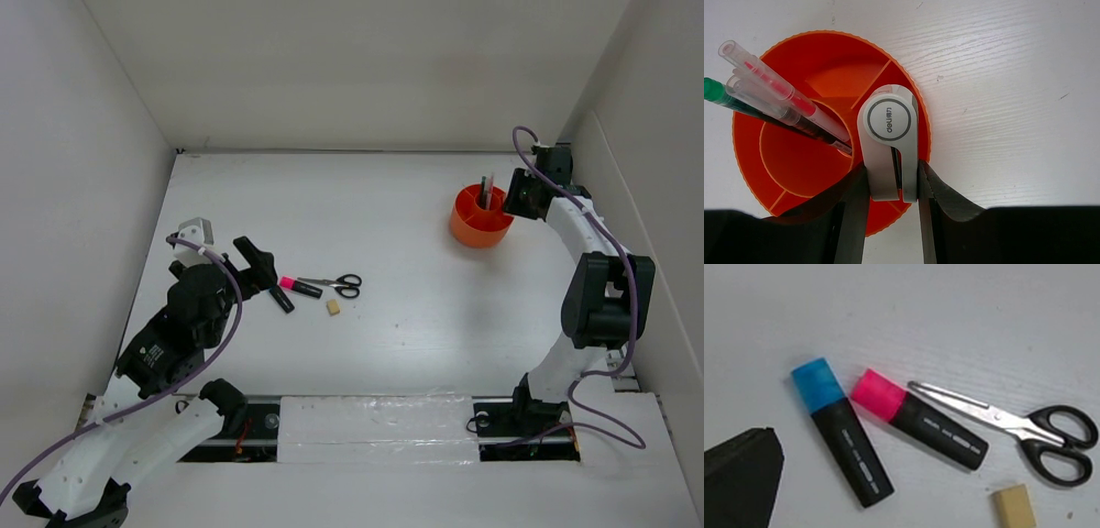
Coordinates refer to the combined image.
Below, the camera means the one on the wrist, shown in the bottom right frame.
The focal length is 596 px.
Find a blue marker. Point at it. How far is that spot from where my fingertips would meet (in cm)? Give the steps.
Where the fingertips would meet: at (956, 441), depth ≈ 14.9 cm
Blue marker: at (843, 432), depth ≈ 39.0 cm
Forward = object depth − fingertip depth = 39.0 − 14.9 = 24.1 cm
Right of the fingertips ≈ -8.4 cm
Down from the fingertips ≈ 2.1 cm
Straight-line distance = √(forward² + right² + down²) = √(24.1² + (-8.4)² + 2.1²) = 25.6 cm
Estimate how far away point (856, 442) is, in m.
0.392
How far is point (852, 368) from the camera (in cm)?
42.3
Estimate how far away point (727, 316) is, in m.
0.400
